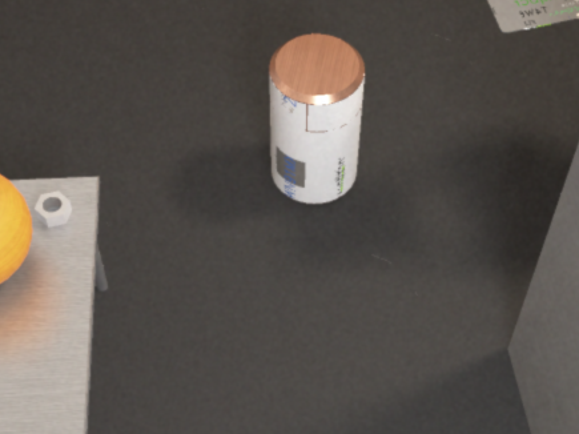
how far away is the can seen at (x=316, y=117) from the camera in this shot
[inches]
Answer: Its depth is about 29.5in.
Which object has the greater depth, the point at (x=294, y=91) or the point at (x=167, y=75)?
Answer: the point at (x=167, y=75)
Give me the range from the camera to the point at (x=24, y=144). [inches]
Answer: Roughly 34.3in.
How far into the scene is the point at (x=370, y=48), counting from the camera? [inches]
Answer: I'd say 36.7in.
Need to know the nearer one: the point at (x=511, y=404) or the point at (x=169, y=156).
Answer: Should be the point at (x=511, y=404).
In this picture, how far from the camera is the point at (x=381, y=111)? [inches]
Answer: Looks like 35.1in.
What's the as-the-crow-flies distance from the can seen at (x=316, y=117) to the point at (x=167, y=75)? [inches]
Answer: About 8.2in apart.
